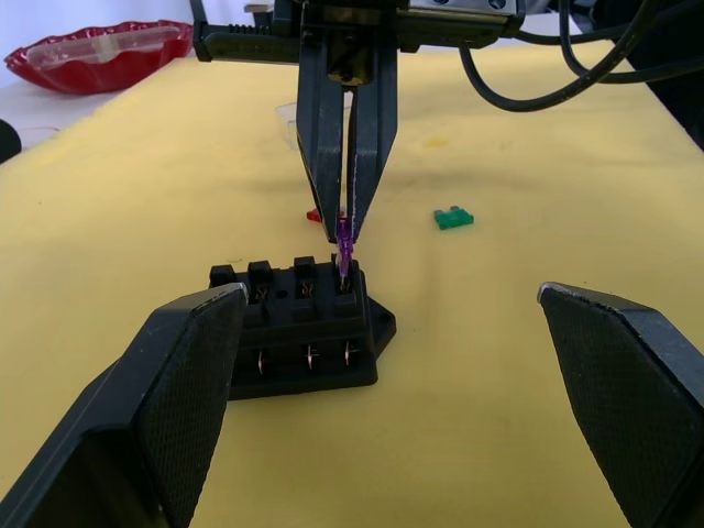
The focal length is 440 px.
estimated depth of the surface at <223, 163> = 316 millimeters
the surface at <673, 128> camera distance = 293 millimeters
direct distance the surface at <673, 128>–the surface at <318, 44> = 270 millimeters
the surface at <318, 44> depth beyond the surface at <360, 484> = 26 millimeters
camera depth of the surface at <337, 177> = 146 millimeters
3D dist the surface at <337, 177> to the surface at <333, 290> = 42 millimeters
